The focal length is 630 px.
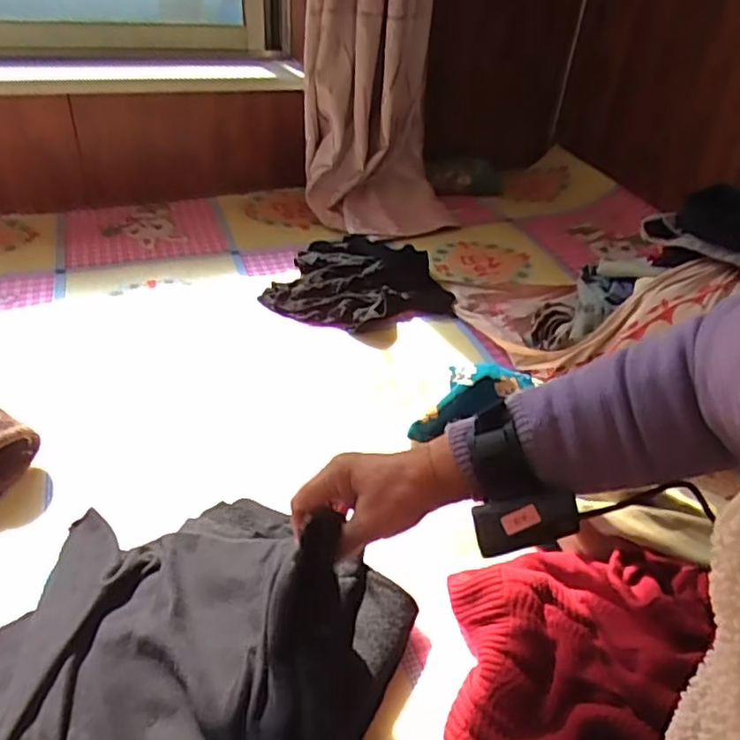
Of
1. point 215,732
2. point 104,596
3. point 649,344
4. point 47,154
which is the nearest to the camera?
point 649,344

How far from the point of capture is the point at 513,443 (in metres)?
0.43

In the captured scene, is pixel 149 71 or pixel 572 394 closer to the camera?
pixel 572 394

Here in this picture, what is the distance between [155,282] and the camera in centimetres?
111.0

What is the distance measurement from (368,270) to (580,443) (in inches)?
29.77

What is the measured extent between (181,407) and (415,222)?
24.26 inches

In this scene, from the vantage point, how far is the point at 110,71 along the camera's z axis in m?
1.26

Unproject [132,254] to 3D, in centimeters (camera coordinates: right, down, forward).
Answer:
(-45.0, -21.8, 118.6)

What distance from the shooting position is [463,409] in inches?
32.05

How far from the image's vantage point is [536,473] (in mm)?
425

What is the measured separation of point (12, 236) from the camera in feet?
3.95

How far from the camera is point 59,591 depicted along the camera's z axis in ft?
1.96

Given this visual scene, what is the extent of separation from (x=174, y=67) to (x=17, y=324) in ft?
2.06

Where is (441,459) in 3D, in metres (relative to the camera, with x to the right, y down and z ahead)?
(0.050, 0.064, 0.445)

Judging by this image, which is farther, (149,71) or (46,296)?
(149,71)

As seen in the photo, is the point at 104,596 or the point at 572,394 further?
the point at 104,596

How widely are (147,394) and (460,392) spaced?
0.60 m

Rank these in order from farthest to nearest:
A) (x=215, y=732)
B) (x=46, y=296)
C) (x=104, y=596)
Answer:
(x=46, y=296)
(x=104, y=596)
(x=215, y=732)

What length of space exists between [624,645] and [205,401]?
83.6cm

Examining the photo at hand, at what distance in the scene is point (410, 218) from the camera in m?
1.34

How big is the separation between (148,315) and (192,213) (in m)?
0.29

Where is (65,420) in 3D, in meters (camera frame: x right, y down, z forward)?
(-0.533, 0.089, 1.099)

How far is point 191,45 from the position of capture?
1.31 m
